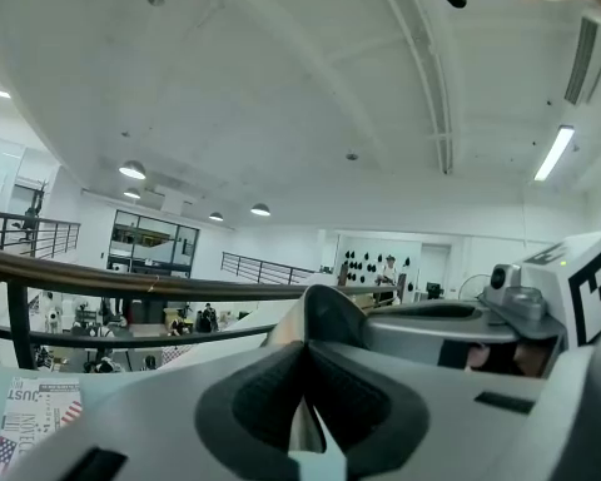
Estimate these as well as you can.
<question>Estimate depth: the spot at (244,132). (in metres) Tell me briefly.</question>
<answer>It's 3.23 m away.</answer>
<question>How far is the spot at (378,258) located from the spot at (357,132)? (in metres) Tell me briefly.</question>
<answer>That's roughly 3.85 m.</answer>
<question>What's the distance to the spot at (378,258) from the camera position? (in metres) Tell me briefly.</question>
<answer>Somewhere near 5.56 m.</answer>
<question>Find the depth of the spot at (143,139). (in metres) Tell me briefly.</question>
<answer>Close to 3.06 m.</answer>
<question>Please identify which of the spot at (357,132) and the spot at (149,169) is nearest the camera. Tell me briefly.</question>
<answer>The spot at (357,132) is in front.</answer>
<question>Tell me which of the spot at (425,125) and the spot at (312,140) sits nearer to the lens. Tell me briefly.</question>
<answer>the spot at (425,125)</answer>
